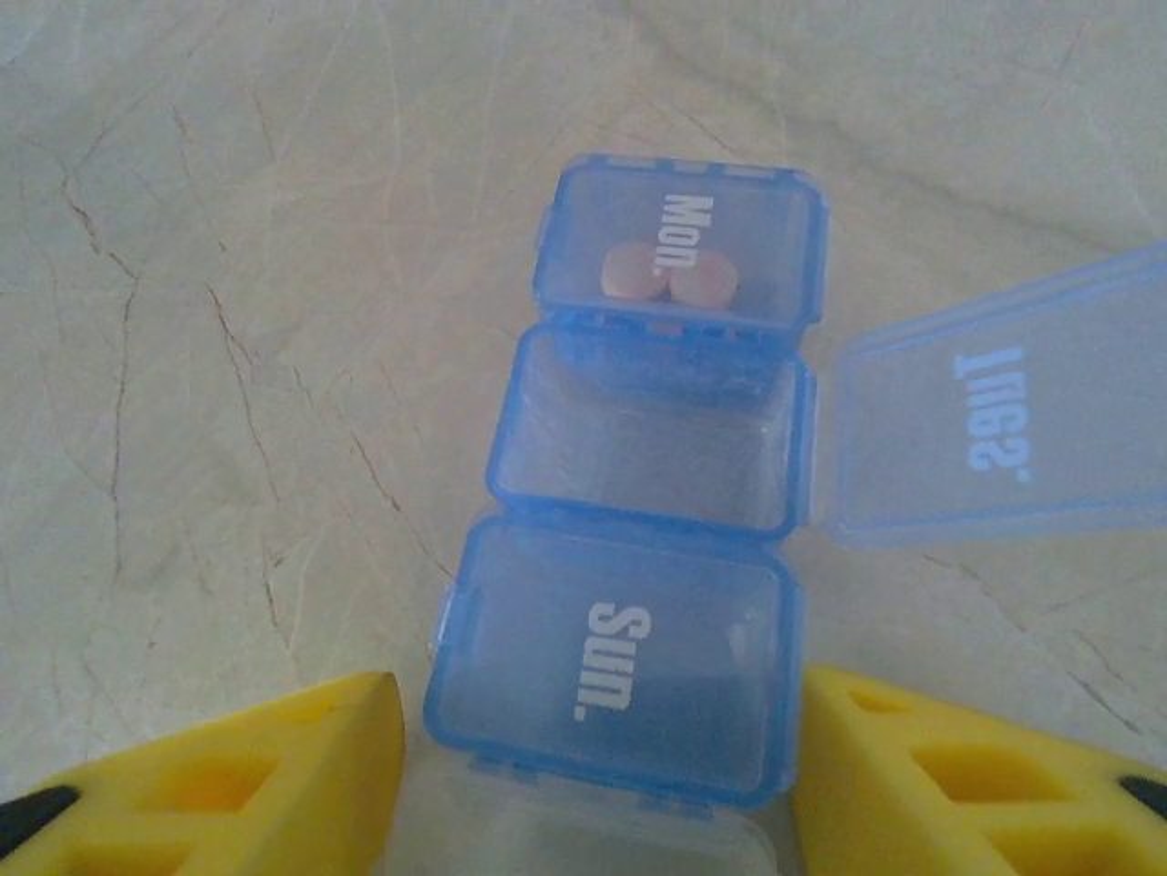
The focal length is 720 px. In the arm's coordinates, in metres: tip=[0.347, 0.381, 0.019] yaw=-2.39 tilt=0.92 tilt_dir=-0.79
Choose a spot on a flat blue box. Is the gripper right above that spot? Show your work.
Flat blue box: at (631, 548)
Going straight down, the gripper lands at: (588, 714)
Offset right in the image ≈ 0.007 m
Offset up in the image ≈ 0.019 m
Image right, in the arm's axes = (cos(yaw), sin(yaw)) = (cos(-2.39), sin(-2.39)) = (-0.731, -0.683)
Image up, in the arm's axes = (-sin(yaw), cos(yaw)) = (0.683, -0.731)
Move = offset right · image right + offset up · image up = 0.007 · (-0.731, -0.683) + 0.019 · (0.683, -0.731) = (0.008, -0.019) m
Target = tip + move = (0.347, 0.381) + (0.008, -0.019) = (0.355, 0.362) m
Length of the move = √(0.008² + (-0.019)²) = 0.021 m
Lined up (within 0.02 m)? 0.021 ≥ 0.02, so no
